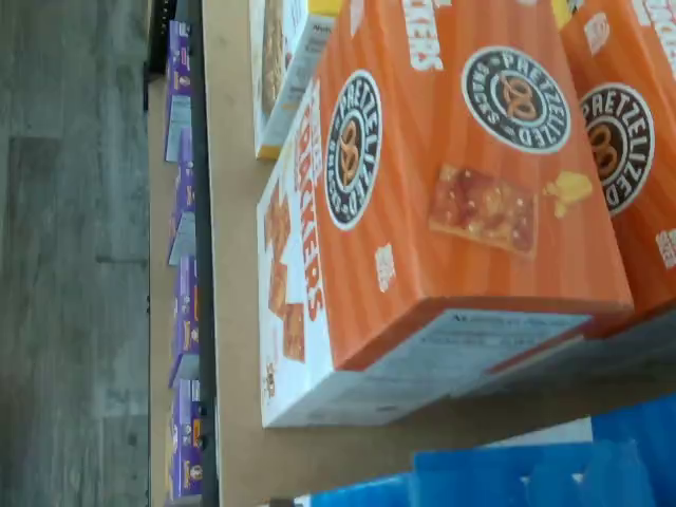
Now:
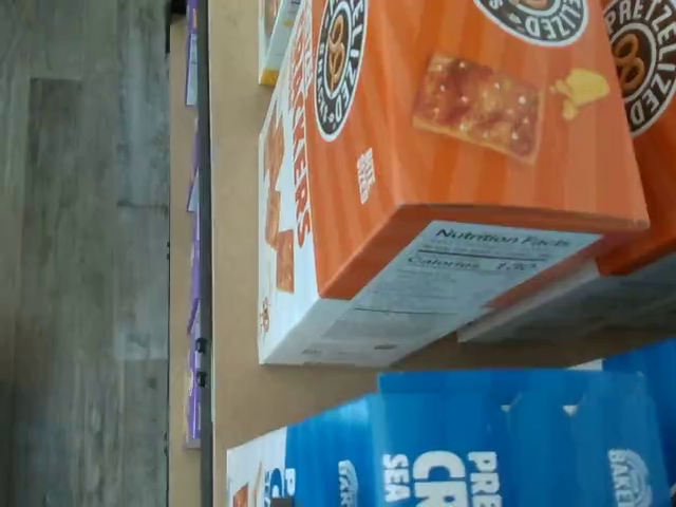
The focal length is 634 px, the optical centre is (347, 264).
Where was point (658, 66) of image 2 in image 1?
[630, 155]
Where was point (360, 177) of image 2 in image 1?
[379, 268]
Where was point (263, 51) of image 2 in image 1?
[260, 128]
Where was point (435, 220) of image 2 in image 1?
[450, 308]
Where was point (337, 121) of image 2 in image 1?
[352, 214]
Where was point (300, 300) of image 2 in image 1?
[312, 370]
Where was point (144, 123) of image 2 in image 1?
[122, 178]
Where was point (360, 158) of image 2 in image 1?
[378, 251]
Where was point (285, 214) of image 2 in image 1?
[293, 288]
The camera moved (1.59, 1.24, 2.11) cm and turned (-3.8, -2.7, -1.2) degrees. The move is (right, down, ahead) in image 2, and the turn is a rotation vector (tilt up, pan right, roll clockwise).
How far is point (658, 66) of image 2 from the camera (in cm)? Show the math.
Match in image 1: (630, 155)
Lens distortion: small
Without the rotation = (630, 155) rotated by (3.8, 2.7, 1.2) degrees = (674, 115)
Shift in y = 115 - 66 = 49 px
Pixels from centre = 115 - 264 = -149 px
Depth = (focal length * move down - pixels from centre * move ahead) / shift = (634 * 1.24 - (-149) * 2.11) / 49 = (786.16 - (-314.39)) / 49 = 1100.55 / 49 = 22.5 cm
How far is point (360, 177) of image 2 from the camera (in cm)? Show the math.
Match in image 1: (379, 268)
Lens distortion: small
Without the rotation = (379, 268) rotated by (3.8, 2.7, 1.2) degrees = (409, 227)
Shift in y = 227 - 177 = 50 px
Pixels from centre = 227 - 264 = -37 px
Depth = (focal length * move down - pixels from centre * move ahead) / shift = (634 * 1.24 - (-37) * 2.11) / 50 = (786.16 - (-78.07)) / 50 = 864.23 / 50 = 17.3 cm
